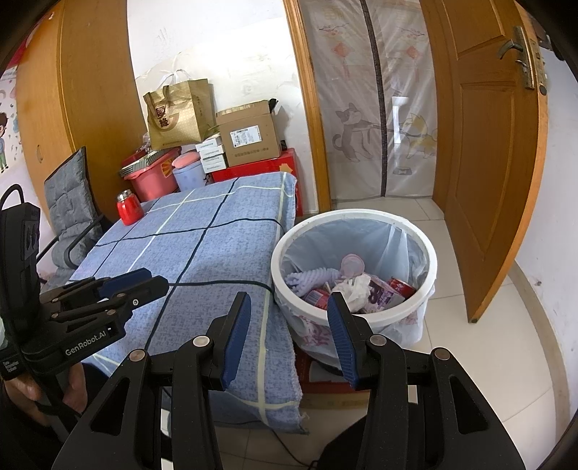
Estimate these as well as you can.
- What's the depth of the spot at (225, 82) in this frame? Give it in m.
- 0.871 meters.
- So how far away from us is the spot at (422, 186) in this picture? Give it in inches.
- 52.2 inches.
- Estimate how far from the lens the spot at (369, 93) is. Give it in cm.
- 102.9 centimeters.
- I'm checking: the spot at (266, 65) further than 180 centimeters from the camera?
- No.
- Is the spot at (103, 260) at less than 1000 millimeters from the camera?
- Yes.
